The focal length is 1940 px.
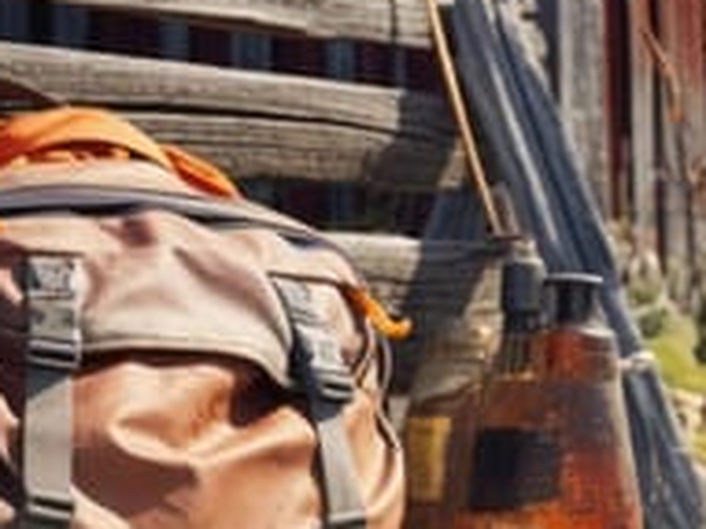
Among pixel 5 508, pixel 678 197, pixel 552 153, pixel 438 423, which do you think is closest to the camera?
pixel 5 508

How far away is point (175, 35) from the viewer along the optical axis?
262 inches

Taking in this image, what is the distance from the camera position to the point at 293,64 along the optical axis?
6207 mm

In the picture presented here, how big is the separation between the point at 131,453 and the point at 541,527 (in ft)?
2.89

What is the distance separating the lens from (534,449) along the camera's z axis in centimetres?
262

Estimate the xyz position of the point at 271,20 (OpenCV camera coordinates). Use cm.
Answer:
(-14, -43, 345)

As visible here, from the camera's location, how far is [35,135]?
2413 mm

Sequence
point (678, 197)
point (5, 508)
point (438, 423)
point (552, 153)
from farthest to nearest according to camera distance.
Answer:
1. point (678, 197)
2. point (552, 153)
3. point (438, 423)
4. point (5, 508)

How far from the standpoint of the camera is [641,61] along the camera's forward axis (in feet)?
20.3

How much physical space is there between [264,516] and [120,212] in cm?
38

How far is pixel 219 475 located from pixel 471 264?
1.75 m

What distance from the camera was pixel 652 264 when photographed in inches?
226

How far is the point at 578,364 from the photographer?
8.71 ft

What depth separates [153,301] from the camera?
1.96m

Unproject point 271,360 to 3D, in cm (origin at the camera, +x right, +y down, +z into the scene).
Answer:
(-8, 10, 199)

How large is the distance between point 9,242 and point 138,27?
4.97 m

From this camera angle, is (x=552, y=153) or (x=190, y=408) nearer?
(x=190, y=408)

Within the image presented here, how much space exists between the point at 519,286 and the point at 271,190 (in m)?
3.37

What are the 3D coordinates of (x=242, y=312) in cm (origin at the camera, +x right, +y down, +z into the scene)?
(-11, 5, 201)

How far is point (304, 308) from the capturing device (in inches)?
81.4

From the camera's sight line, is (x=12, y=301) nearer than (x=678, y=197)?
Yes

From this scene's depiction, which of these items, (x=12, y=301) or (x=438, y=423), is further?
(x=438, y=423)

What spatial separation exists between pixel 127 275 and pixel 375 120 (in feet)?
5.51
